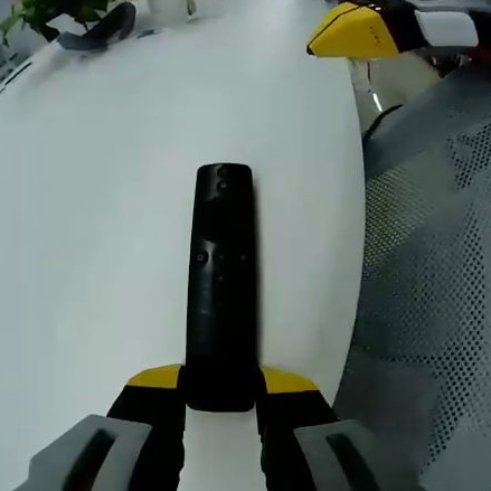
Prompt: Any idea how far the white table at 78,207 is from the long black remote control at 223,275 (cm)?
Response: It's about 13.6 centimeters.

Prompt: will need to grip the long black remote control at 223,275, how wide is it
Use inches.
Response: Maybe 1.4 inches.

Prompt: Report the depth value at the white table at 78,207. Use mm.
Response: The depth is 165 millimeters.

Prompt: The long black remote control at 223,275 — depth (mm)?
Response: 119 millimeters or so.

